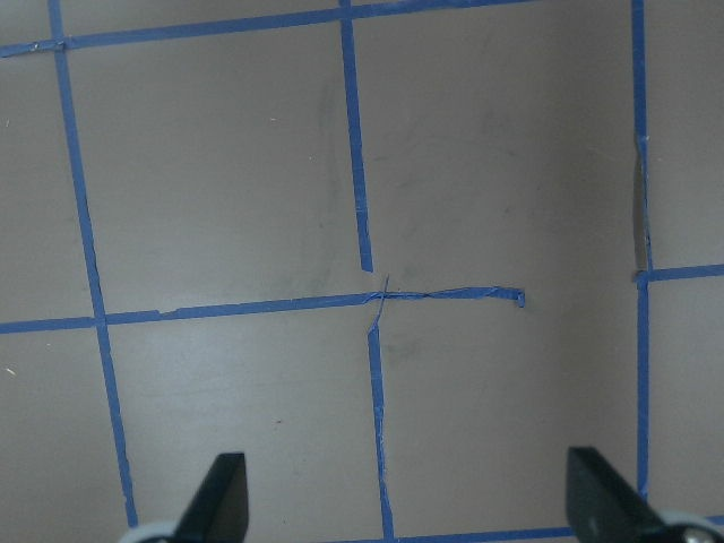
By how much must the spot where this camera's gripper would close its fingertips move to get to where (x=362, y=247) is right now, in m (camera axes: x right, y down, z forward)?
(-0.013, -0.081, 0.296)

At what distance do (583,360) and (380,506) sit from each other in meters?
0.230

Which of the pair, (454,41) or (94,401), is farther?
(94,401)

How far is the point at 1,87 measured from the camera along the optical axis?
445 millimetres

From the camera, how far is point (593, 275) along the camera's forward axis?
1.491 feet

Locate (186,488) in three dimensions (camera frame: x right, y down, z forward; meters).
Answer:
(-0.168, 0.204, 0.498)

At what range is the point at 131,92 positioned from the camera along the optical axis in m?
0.442

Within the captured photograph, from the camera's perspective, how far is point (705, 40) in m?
0.422

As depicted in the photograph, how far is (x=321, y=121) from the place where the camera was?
1.448 ft

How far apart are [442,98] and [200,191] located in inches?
8.66

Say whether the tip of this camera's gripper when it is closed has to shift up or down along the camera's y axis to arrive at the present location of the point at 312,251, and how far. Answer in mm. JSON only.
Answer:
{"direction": "up", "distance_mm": 77}

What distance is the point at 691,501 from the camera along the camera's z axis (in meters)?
0.485

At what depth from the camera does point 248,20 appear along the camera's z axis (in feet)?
1.411

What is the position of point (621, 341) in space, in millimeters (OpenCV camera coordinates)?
(228, 60, 463)

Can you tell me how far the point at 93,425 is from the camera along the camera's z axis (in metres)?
0.491

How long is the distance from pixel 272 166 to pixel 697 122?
356mm

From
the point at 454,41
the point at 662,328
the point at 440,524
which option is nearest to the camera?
the point at 454,41

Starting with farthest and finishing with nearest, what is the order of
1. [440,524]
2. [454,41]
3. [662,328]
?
[440,524] > [662,328] > [454,41]

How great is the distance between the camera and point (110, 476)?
498 millimetres

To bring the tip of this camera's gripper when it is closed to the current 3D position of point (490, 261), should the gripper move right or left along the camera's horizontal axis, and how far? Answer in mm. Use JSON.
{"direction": "right", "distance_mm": 98}

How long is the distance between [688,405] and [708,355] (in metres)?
0.048

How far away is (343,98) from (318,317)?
7.42 inches

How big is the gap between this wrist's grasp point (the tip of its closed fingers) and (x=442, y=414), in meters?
0.332

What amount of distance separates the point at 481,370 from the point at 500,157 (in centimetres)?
18.7

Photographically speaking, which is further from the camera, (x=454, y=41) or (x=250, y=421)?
(x=250, y=421)

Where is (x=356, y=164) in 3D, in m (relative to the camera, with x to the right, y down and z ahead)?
(-0.006, -0.092, 0.446)
